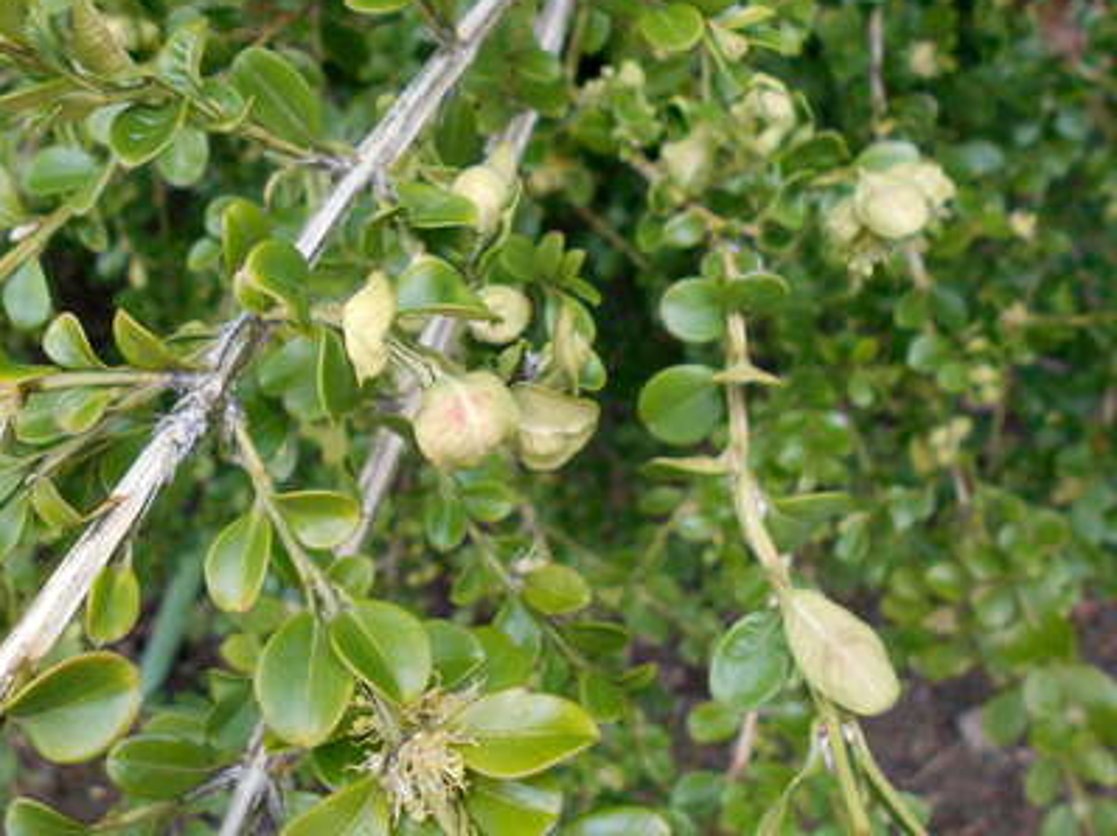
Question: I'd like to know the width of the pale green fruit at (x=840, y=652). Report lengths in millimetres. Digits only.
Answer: 8

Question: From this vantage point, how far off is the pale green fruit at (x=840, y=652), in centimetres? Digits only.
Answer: 18.4

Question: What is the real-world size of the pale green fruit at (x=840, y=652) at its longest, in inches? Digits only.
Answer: 0.6

